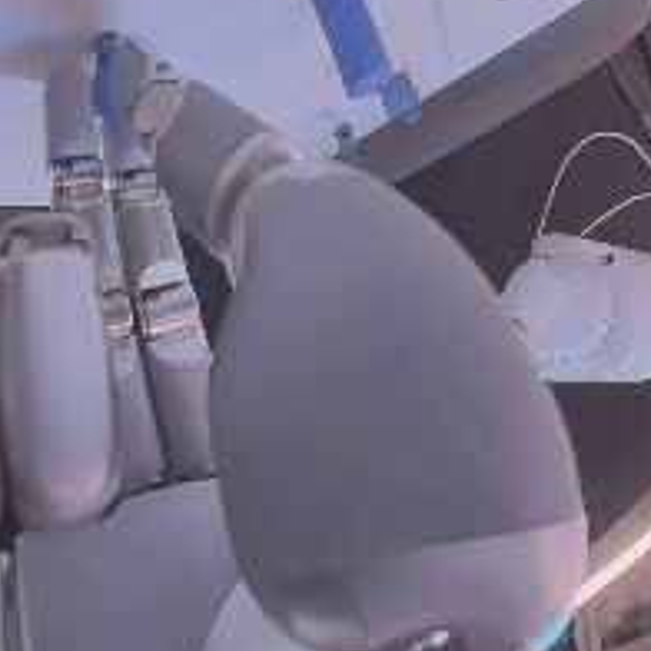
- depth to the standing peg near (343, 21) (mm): 121
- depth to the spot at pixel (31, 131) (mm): 150
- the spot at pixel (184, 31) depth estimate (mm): 140
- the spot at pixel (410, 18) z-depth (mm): 206
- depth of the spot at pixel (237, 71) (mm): 183
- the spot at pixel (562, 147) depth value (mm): 714
